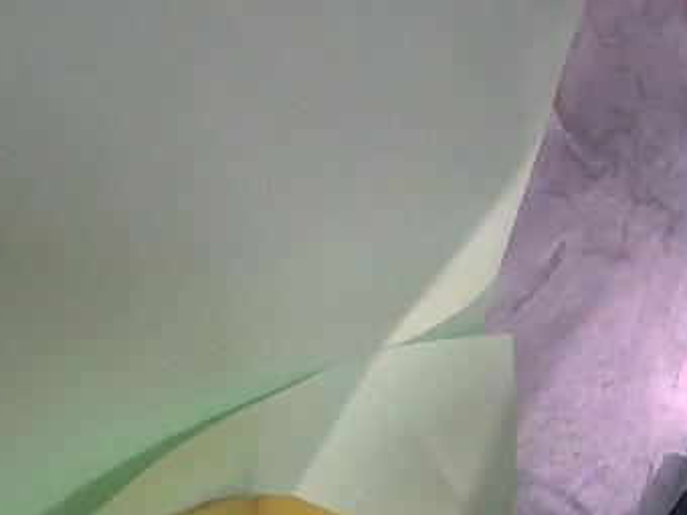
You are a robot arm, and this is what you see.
Q1. how far away is the paper at (188, 122) from the camera in this shot
[centimetres]
A1. 6.7 cm

Q2. Estimate the distance between the camera and point (657, 291). [centimetres]
A2. 25.4 cm

Q3. What is the distance between the camera and point (47, 364)? [centimetres]
A3. 6.2 cm

